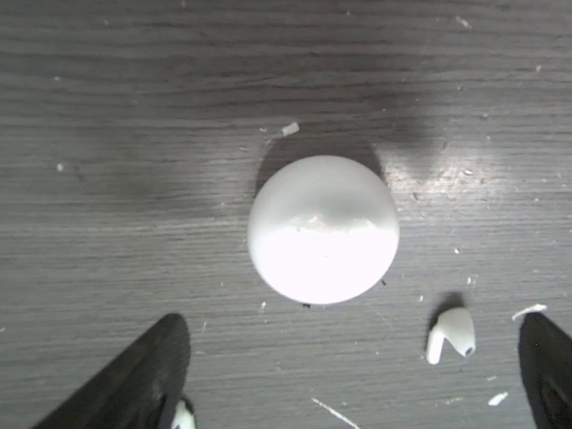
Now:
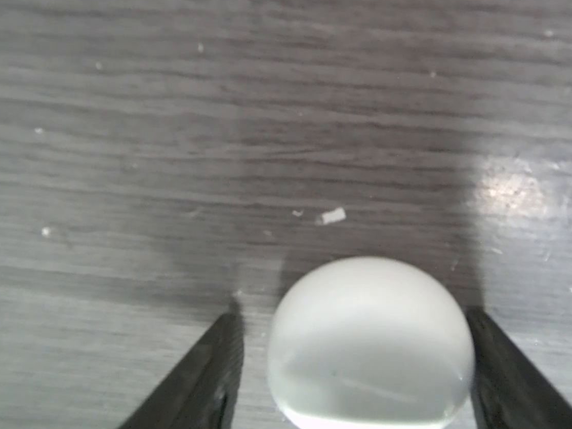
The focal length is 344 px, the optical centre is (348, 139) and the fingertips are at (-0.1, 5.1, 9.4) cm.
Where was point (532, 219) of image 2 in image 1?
[430, 117]
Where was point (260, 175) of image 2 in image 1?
[232, 100]
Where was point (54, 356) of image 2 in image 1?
[64, 288]
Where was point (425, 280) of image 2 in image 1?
[361, 168]
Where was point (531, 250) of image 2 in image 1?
[433, 143]
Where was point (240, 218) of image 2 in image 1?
[220, 138]
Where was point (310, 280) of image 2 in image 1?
[278, 175]
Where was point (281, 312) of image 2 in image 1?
[257, 203]
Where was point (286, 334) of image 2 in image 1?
[263, 217]
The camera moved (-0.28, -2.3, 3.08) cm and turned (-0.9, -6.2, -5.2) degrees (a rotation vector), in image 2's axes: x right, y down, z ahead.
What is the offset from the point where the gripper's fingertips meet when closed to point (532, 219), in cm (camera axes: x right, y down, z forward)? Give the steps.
Match in image 1: (430, 117)
Lens distortion: small
Without the rotation = (430, 117) rotated by (0.9, 6.2, 5.2) degrees = (473, 120)
Disparity in y = 120 - 219 = -99 px
Pixels from centre = 120 - 139 = -19 px
Depth = (focal length · move down - pixels from centre · move ahead) / disparity = (344 · (-2.3) - (-19) · 3.08) / (-99) = (-791.2 - (-58.52)) / (-99) = -732.68 / (-99) = 7.4 cm
Right of the camera = (x - centre x) · depth / focal length = (532 - 348) · 7.4 / 344 = 4.0 cm
Down from the camera = (y - centre y) · depth / focal length = (219 - 139) · 7.4 / 344 = 1.7 cm
From the fingertips = (right, down, depth) - fingertips = (4.0, 1.7, 7.4) - (-0.1, 5.1, 9.4) = (4.1, -3.4, -2.0) cm
If I closed now, would that point be between the fingertips? no
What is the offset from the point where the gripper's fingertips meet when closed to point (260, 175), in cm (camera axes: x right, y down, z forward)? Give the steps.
Match in image 1: (232, 100)
Lens distortion: small
Without the rotation = (232, 100) rotated by (0.9, 6.2, 5.2) degrees = (276, 87)
Disparity in y = 87 - 175 = -88 px
Pixels from centre = 87 - 139 = -52 px
Depth = (focal length · move down - pixels from centre · move ahead) / disparity = (344 · (-2.3) - (-52) · 3.08) / (-88) = (-791.2 - (-160.16)) / (-88) = -631.04 / (-88) = 7.2 cm
Right of the camera = (x - centre x) · depth / focal length = (260 - 348) · 7.2 / 344 = -1.8 cm
Down from the camera = (y - centre y) · depth / focal length = (175 - 139) · 7.2 / 344 = 0.8 cm
From the fingertips = (right, down, depth) - fingertips = (-1.8, 0.8, 7.2) - (-0.1, 5.1, 9.4) = (-1.7, -4.3, -2.2) cm
If I closed now, would that point be between the fingertips? no
